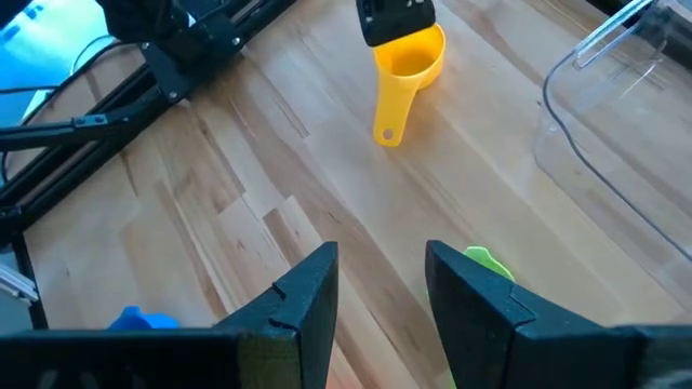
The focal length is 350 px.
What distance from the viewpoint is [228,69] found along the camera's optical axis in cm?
46.3

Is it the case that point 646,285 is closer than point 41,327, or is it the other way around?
point 646,285

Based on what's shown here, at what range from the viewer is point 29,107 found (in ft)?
1.823

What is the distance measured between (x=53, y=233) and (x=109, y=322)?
0.555 feet

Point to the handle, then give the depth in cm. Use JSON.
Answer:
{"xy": [388, 112], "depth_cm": 34.4}

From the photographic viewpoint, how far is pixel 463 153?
34.9 centimetres

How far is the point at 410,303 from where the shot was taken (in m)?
0.329

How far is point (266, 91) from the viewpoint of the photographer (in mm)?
436

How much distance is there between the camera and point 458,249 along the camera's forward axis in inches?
12.94

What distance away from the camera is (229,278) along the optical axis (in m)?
0.388

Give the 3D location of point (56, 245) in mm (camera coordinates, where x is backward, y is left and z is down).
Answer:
(-473, 405, 69)

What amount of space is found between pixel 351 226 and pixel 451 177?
0.365 ft

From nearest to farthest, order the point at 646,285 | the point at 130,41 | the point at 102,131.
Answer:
the point at 646,285, the point at 130,41, the point at 102,131

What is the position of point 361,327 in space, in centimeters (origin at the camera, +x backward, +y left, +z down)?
(-33.6, -0.8, 12.7)

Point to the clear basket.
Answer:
[611,120]

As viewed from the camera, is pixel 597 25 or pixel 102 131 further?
pixel 102 131

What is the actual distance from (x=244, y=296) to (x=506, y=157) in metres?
0.305

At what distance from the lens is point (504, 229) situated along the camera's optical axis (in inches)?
12.65

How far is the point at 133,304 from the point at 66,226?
170mm
